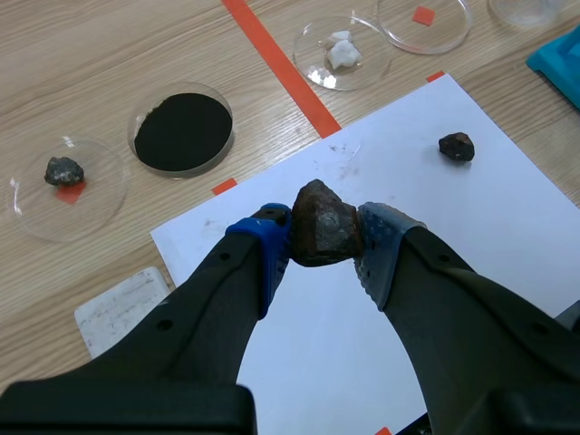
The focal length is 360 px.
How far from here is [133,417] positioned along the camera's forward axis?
4.7 cm

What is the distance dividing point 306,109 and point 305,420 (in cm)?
24.0

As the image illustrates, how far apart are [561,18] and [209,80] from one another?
34.8cm

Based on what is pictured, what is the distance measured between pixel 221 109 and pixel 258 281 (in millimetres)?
226

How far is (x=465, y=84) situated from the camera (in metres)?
0.320

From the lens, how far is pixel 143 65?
0.327 metres

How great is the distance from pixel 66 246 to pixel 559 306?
0.364 meters

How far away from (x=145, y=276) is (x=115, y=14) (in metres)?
0.276

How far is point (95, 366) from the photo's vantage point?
0.067 meters

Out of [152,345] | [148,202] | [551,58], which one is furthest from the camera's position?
[551,58]

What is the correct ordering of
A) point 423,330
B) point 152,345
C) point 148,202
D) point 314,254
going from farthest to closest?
point 148,202
point 314,254
point 423,330
point 152,345

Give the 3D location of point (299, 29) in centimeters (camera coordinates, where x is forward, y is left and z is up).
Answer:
(34.2, -0.6, 18.8)

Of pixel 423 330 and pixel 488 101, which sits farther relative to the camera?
pixel 488 101

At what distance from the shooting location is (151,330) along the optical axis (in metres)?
0.075

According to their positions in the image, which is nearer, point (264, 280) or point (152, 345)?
point (152, 345)

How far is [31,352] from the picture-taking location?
241mm

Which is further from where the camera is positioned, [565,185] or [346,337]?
[565,185]

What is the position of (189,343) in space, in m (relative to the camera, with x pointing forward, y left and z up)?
(0.073, 0.021, -0.025)

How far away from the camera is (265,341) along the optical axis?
0.243 meters

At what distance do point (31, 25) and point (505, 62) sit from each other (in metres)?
0.455

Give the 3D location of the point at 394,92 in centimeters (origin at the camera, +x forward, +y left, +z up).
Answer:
(31.6, -9.0, 11.7)

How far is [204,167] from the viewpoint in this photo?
285mm

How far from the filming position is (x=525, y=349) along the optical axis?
68 millimetres
